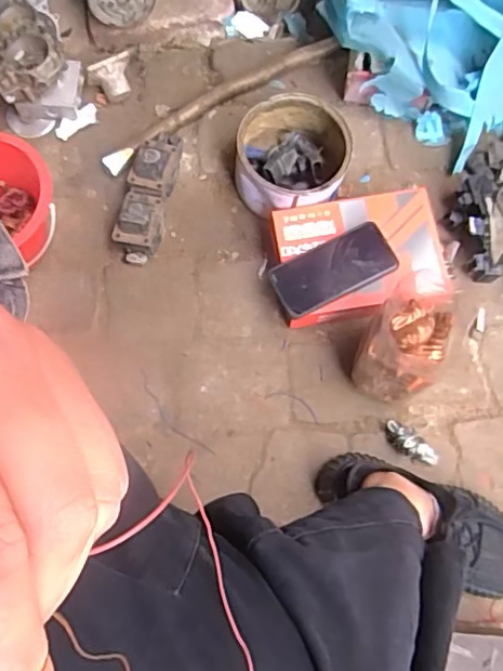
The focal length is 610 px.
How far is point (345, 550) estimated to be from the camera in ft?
1.29

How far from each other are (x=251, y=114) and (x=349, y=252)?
0.23 metres

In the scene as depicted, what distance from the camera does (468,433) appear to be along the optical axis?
0.79 metres

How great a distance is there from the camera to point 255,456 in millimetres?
777

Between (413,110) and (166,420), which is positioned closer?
(166,420)

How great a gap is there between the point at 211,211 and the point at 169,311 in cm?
16.0

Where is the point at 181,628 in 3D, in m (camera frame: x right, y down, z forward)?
(-0.037, 0.150, 0.314)

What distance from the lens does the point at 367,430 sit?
0.79m

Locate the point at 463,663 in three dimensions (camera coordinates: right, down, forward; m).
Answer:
(0.220, 0.343, 0.659)

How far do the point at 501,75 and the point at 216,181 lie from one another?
446mm

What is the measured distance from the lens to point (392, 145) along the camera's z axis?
0.92m

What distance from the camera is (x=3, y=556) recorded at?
0.12 meters

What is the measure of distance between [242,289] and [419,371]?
10.61 inches

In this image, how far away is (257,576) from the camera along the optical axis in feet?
1.16

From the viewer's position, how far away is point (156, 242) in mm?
817

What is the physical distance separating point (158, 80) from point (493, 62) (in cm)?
49.4

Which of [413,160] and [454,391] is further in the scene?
[413,160]

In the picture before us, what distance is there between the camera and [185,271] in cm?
83.9

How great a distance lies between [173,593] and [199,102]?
0.75 m

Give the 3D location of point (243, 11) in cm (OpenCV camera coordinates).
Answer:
(-1.5, -52.1, 95.9)

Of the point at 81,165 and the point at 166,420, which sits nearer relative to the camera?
the point at 166,420
